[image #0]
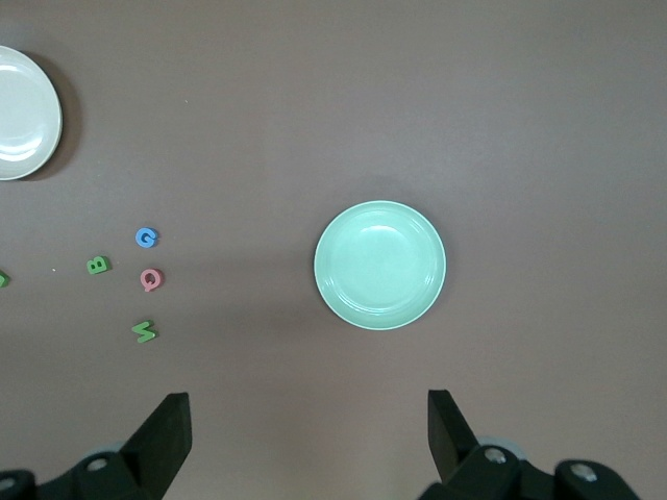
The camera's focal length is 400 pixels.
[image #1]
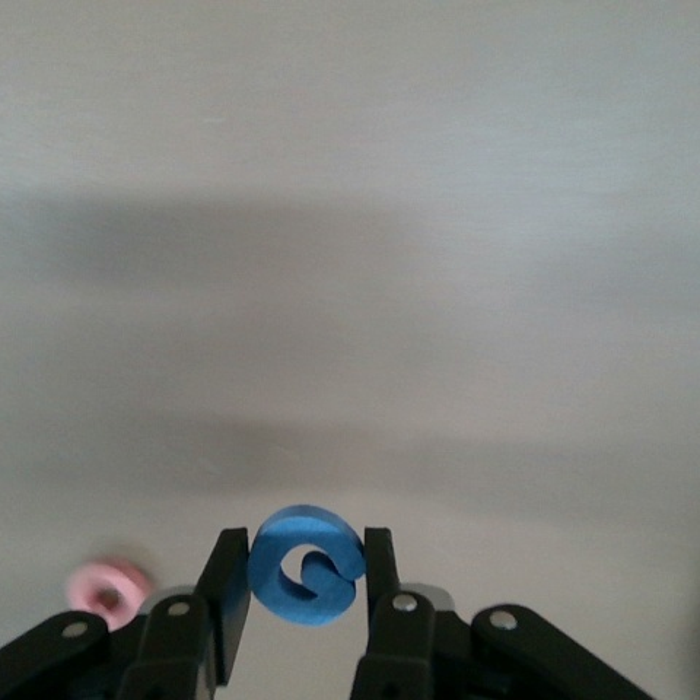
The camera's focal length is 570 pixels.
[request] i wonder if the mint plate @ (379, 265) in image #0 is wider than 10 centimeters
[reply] Yes
